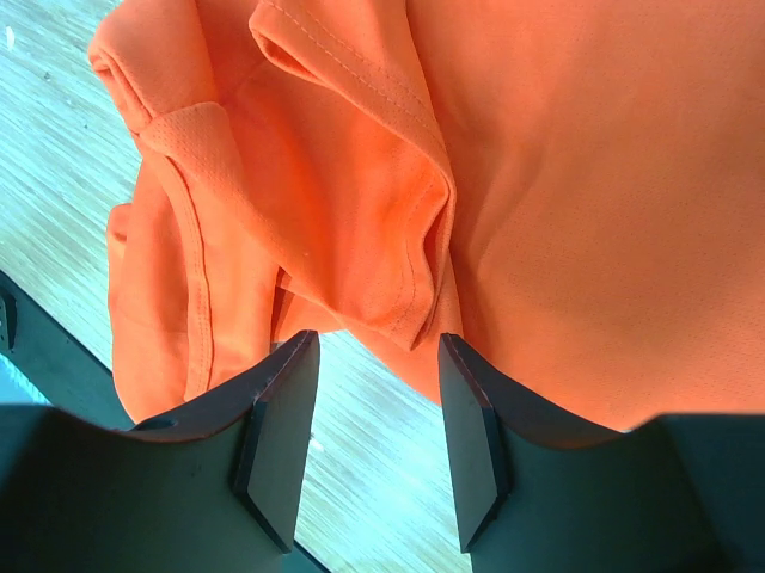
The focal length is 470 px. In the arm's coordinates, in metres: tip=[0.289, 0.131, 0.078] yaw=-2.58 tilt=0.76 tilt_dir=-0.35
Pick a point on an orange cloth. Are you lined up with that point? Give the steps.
Orange cloth: at (527, 178)
Going straight down, the gripper lands at: (421, 312)
Offset right in the image ≈ 0.031 m
Offset up in the image ≈ 0.050 m
Image right, in the arm's axes = (cos(yaw), sin(yaw)) = (cos(-2.58), sin(-2.58)) = (-0.846, -0.533)
Image up, in the arm's axes = (-sin(yaw), cos(yaw)) = (0.533, -0.846)
Move = offset right · image right + offset up · image up = 0.031 · (-0.846, -0.533) + 0.050 · (0.533, -0.846) = (0.000, -0.059) m
New position = tip + move = (0.289, 0.131) + (0.000, -0.059) = (0.289, 0.072) m
Length of the move = √(0.000² + (-0.059)²) = 0.059 m
Lined up (within 0.02 m)? 0.059 ≥ 0.02, so no
